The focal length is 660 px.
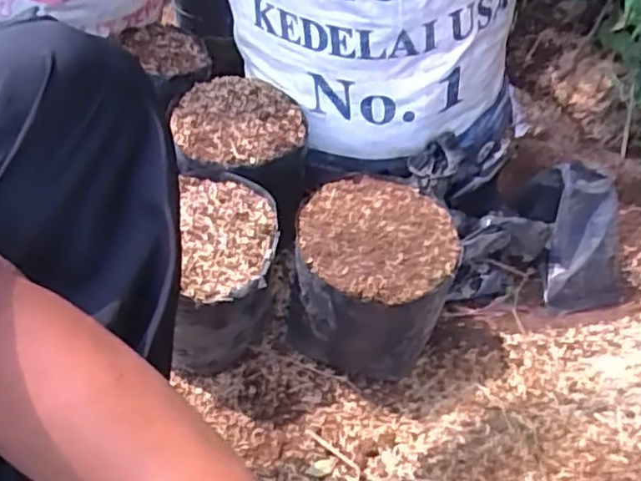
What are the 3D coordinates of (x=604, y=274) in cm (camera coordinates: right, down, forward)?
(34.8, 4.1, 82.2)

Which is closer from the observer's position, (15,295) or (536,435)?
(15,295)

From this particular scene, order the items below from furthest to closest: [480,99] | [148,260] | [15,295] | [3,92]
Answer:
[480,99] > [148,260] > [3,92] > [15,295]

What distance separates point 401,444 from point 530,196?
14.14 inches

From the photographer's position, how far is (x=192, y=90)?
812mm

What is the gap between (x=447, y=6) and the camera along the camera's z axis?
0.74m

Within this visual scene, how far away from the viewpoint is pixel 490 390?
2.250 feet

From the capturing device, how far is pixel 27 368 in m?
0.30

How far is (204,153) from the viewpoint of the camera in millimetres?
746

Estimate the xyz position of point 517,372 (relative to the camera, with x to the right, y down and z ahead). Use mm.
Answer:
(214, 144, 728)

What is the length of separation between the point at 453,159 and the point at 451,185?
0.03 m

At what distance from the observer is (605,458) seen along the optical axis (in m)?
0.59

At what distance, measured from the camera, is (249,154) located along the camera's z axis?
0.75 meters

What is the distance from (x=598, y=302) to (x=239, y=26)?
568 millimetres

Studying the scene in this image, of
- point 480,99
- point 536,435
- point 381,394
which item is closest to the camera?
point 536,435

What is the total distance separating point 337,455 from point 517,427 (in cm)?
17.8

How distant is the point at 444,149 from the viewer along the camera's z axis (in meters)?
0.81

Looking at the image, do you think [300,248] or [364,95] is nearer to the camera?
[300,248]

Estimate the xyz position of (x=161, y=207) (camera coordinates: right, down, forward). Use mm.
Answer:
(-97, -20, 399)

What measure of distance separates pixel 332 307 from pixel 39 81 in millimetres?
376

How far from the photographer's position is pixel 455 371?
75.0 centimetres

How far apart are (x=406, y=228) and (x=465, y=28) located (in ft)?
0.84

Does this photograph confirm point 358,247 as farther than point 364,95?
No
